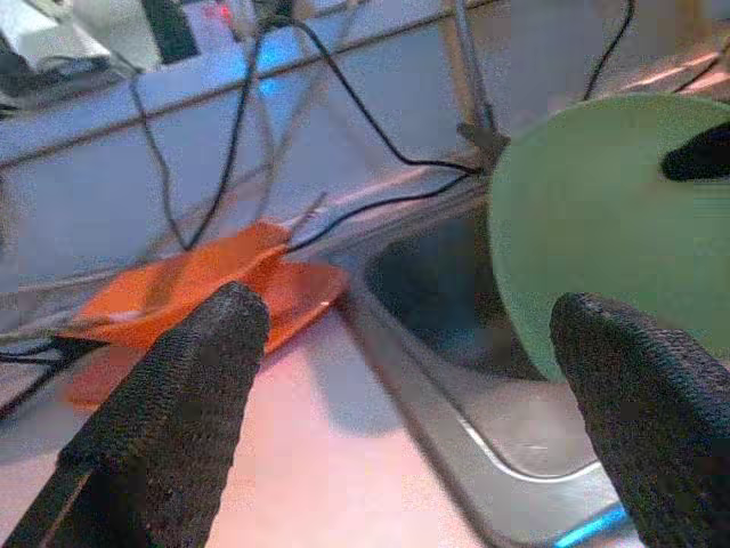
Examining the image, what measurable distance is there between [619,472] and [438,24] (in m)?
0.577

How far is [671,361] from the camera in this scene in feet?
0.218

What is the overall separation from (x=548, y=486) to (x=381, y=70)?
497mm

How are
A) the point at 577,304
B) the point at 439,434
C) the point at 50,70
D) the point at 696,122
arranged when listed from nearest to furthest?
the point at 577,304, the point at 439,434, the point at 696,122, the point at 50,70

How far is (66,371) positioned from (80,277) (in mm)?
119

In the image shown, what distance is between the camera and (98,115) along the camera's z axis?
0.467 m

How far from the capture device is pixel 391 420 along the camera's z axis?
23.2cm

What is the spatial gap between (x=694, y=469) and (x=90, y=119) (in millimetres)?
556

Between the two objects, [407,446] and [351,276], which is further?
[351,276]

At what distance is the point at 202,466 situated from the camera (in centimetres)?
7.1

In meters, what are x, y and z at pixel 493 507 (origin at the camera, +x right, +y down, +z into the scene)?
(0.046, 0.083, 0.169)

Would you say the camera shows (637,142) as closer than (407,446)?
No

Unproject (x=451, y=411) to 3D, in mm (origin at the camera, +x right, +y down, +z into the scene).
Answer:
(39, 61, 217)

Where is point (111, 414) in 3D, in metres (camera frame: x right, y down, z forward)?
(-0.035, 0.018, 0.061)

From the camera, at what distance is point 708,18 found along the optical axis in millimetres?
618

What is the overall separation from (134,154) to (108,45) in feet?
0.416

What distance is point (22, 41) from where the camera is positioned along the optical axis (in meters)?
0.435

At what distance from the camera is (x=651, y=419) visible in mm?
68

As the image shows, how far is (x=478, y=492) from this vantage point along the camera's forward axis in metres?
0.176

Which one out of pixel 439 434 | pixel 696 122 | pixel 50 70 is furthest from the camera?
pixel 50 70

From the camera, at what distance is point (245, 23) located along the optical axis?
495 mm

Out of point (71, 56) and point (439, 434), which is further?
point (71, 56)

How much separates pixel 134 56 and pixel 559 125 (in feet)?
1.479
